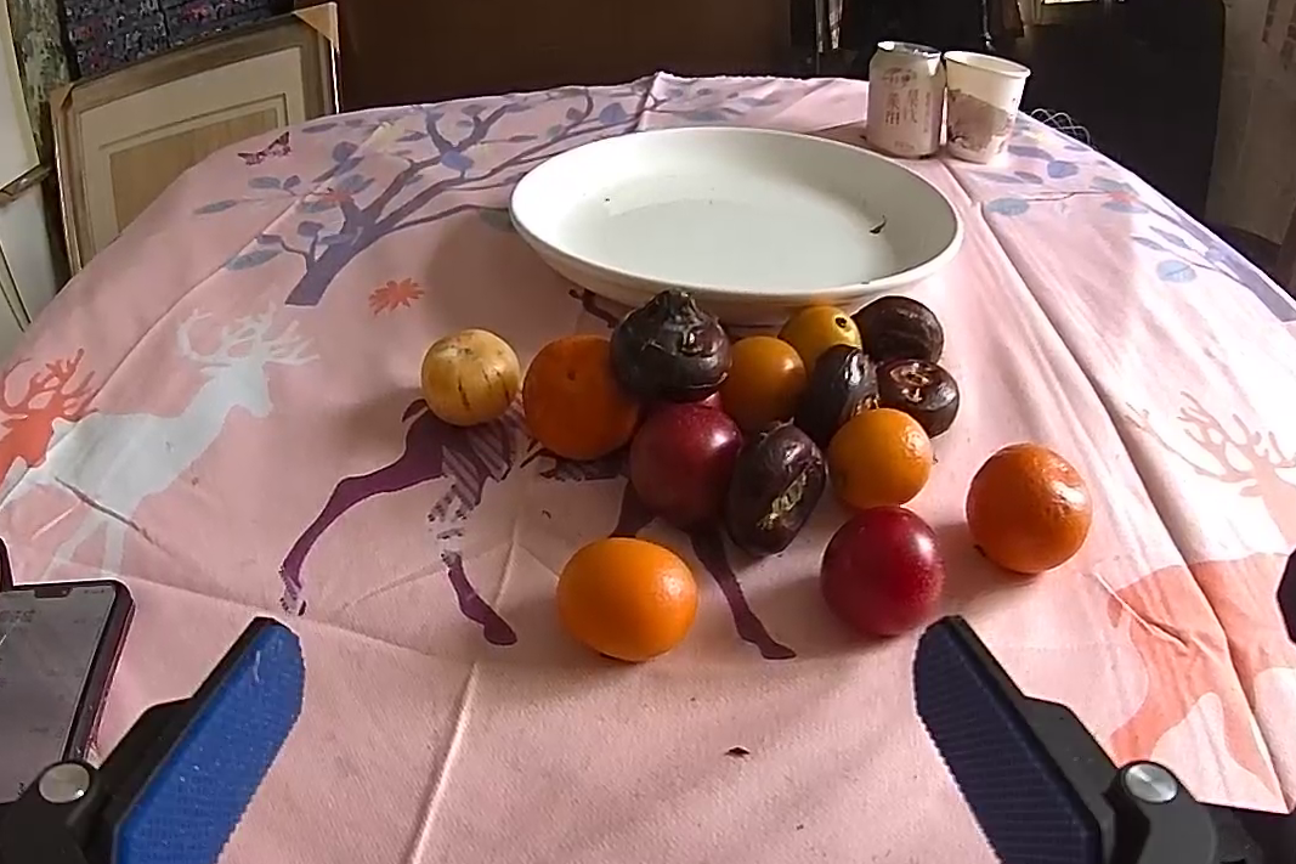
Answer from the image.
- Before I do anything, I need to know how wide the pale yellow fruit is. In centimetres, please. Return JSON.
- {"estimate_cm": 4.0}
- What's the as-the-crow-flies distance from the phone at pixel x=26, y=701 to the can at pixel x=904, y=75? In centimetres, please. Return JSON.
- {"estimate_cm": 65.7}
- What distance is the can at pixel x=904, y=75 from the camera at? In centimetres, please. Return JSON.
- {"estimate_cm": 51.5}
